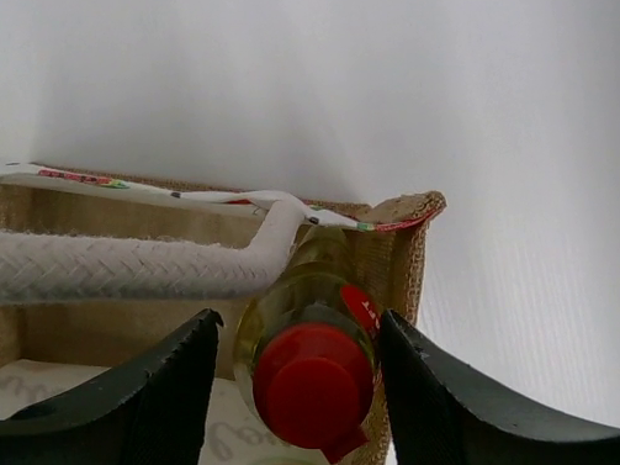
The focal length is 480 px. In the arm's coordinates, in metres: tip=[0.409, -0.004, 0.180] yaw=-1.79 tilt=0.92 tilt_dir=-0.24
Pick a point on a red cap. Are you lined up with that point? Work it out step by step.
Red cap: at (311, 384)
Spot straight below the gripper: (295, 317)
Gap right in the picture ≈ 0.004 m
Gap up in the picture ≈ -0.011 m
Picture right, in the arm's axes = (cos(yaw), sin(yaw)) = (cos(-1.79), sin(-1.79)) = (-0.217, -0.976)
Picture up, in the arm's axes = (-sin(yaw), cos(yaw)) = (0.976, -0.217)
Move = gap right × picture right + gap up × picture up = 0.004 × (-0.217, -0.976) + (-0.011) × (0.976, -0.217) = (-0.012, -0.002) m
Goal = tip + move = (0.409, -0.004) + (-0.012, -0.002) = (0.397, -0.006) m
Distance to move = √((-0.012)² + (-0.002)²) = 0.012 m
Lined up (within 0.02 m)? 0.012 < 0.02, so yes
